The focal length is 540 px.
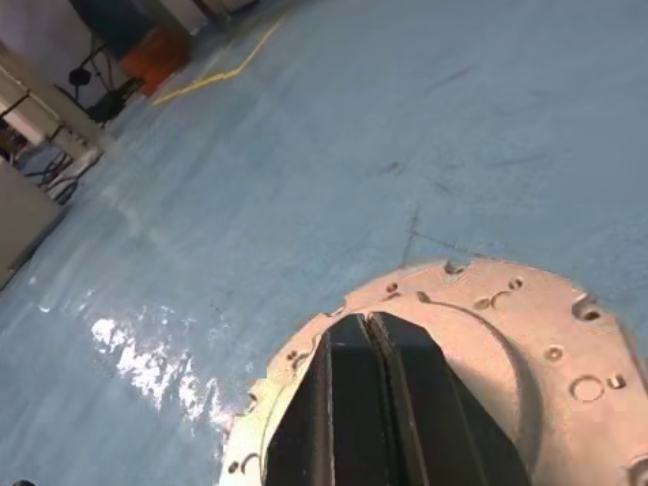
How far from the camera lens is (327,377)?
7.5 centimetres

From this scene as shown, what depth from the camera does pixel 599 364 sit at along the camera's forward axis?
9.1cm

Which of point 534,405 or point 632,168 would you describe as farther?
point 632,168

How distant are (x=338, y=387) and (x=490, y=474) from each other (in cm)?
2.2

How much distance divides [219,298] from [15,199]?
589mm

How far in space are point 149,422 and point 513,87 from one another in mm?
241

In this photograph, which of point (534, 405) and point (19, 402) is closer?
point (534, 405)

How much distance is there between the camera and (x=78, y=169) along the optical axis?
914 millimetres

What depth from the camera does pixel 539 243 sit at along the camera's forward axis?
18.4 cm

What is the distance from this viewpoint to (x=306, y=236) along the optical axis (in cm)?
28.7

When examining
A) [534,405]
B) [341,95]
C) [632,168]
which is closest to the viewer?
[534,405]

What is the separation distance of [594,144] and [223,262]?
0.21 m

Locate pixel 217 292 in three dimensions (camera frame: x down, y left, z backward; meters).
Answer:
(0.029, 0.063, -0.313)

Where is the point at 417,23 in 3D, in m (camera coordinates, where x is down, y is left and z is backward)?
(-0.151, -0.064, -0.379)

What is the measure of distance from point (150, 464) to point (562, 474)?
210mm

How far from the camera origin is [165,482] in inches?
8.94

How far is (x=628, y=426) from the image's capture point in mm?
81

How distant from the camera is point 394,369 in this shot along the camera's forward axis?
7.7 cm

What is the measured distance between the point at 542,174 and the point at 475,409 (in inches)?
5.97

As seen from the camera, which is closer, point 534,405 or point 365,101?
point 534,405

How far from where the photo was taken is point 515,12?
0.984ft

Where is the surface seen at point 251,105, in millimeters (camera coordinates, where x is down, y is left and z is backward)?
(-132, 70, -523)

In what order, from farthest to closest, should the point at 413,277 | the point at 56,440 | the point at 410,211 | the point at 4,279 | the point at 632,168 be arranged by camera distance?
the point at 4,279
the point at 56,440
the point at 410,211
the point at 632,168
the point at 413,277
